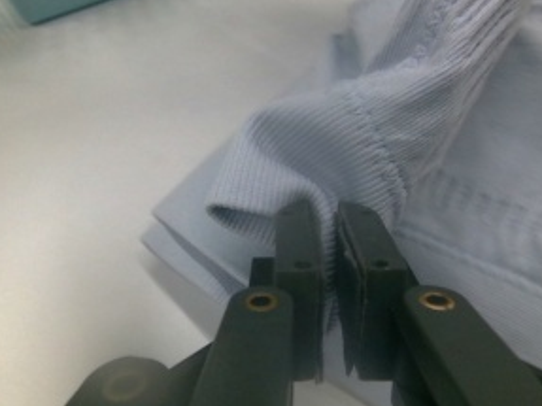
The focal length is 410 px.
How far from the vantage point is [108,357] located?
0.142m

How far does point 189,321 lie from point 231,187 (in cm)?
5.9

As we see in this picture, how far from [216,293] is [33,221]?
3.72 inches

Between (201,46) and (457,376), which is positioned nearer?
(457,376)

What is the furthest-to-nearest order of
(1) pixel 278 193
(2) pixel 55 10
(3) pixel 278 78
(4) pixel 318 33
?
(2) pixel 55 10 > (4) pixel 318 33 > (3) pixel 278 78 > (1) pixel 278 193

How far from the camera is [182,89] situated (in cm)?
22.8

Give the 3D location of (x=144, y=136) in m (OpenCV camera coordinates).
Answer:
(-0.063, -0.033, 0.208)

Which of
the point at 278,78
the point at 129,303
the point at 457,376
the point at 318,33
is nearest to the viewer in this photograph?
the point at 457,376

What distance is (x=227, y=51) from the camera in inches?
9.75

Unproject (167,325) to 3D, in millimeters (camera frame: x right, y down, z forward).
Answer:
(-37, 44, 147)

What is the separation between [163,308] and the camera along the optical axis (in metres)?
0.151

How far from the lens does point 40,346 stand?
5.77 inches

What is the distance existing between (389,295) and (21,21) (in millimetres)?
319

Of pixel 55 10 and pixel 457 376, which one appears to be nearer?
pixel 457 376

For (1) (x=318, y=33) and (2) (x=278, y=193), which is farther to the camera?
(1) (x=318, y=33)

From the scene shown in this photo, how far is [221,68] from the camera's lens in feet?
0.780

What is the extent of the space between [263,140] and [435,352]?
0.280ft

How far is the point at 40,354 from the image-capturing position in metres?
0.145

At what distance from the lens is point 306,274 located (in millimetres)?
75

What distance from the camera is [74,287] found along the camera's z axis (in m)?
0.160

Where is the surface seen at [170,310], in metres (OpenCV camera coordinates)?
(-0.036, 0.039, 0.150)

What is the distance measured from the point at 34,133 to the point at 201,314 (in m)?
0.141
